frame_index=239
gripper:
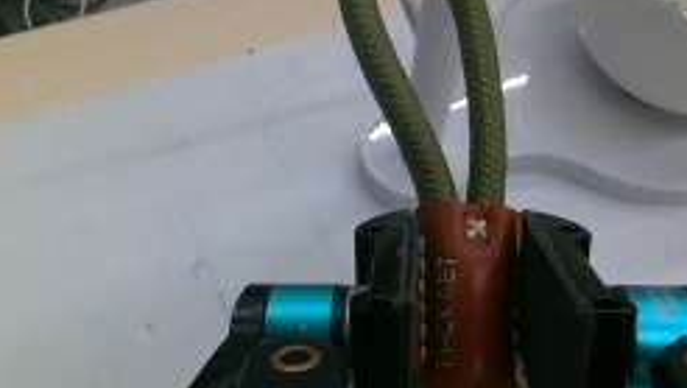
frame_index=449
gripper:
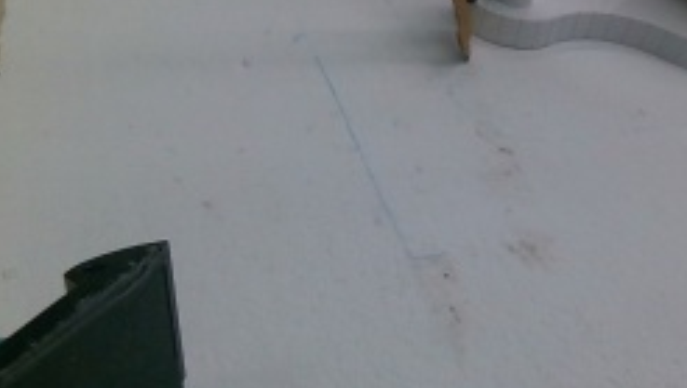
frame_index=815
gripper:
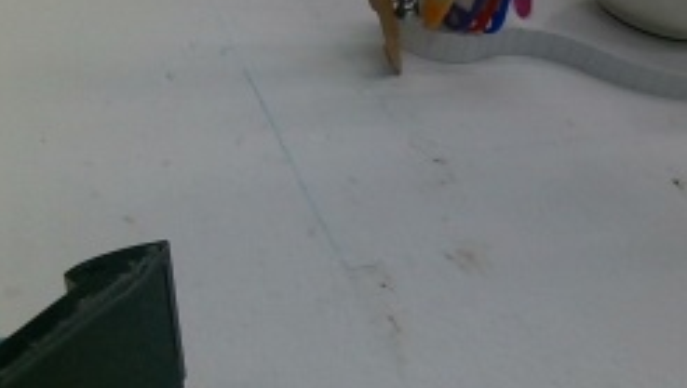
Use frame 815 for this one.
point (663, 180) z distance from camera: 27 centimetres.
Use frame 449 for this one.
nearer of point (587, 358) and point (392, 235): Point (587, 358).
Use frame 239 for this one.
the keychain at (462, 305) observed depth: 9 centimetres.
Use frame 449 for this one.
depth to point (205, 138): 24 centimetres.
